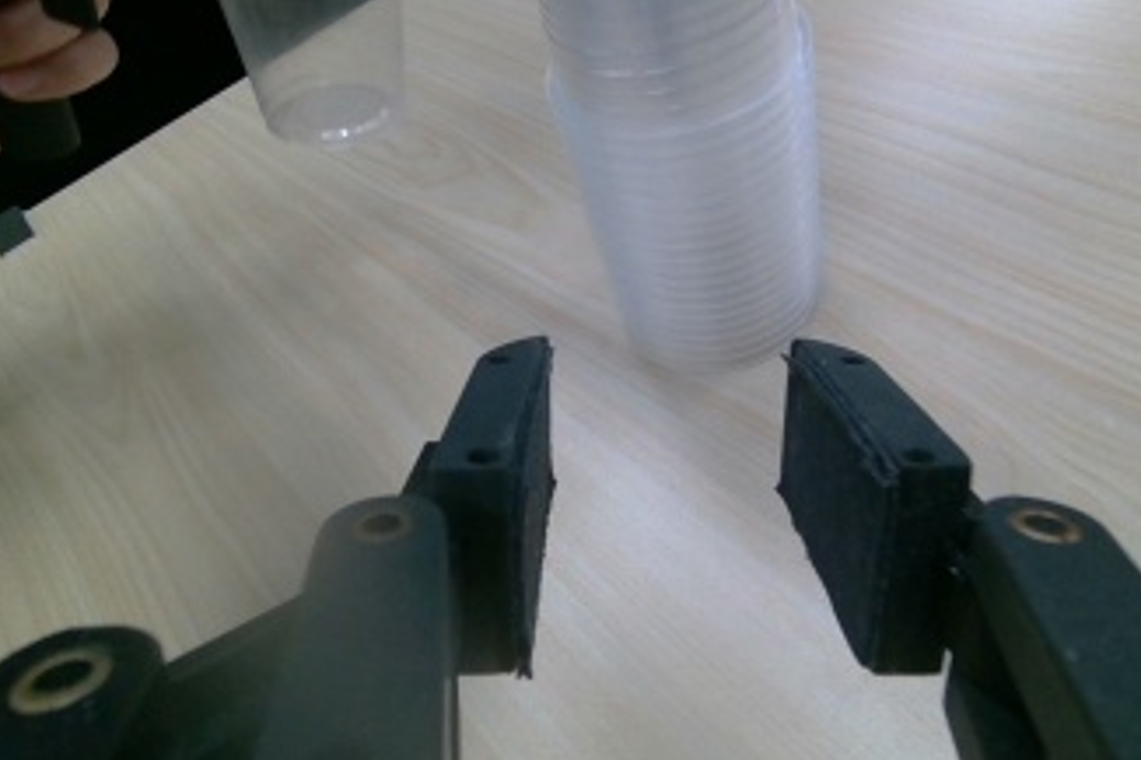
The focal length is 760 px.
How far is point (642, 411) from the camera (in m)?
0.24
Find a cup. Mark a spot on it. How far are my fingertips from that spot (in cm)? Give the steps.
Where the fingertips would meet: pixel (663, 411), depth ≈ 11.2 cm
Cup: pixel (309, 8), depth ≈ 21.1 cm
Forward = object depth − fingertip depth = 21.1 − 11.2 = 9.9 cm
Right of the fingertips ≈ -9.1 cm
Down from the fingertips ≈ -10.5 cm
Distance = √(forward² + right² + down²) = √(9.9² + (-9.1)² + (-10.5)²) = 17.1 cm
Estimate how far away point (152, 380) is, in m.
0.31
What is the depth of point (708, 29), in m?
0.17
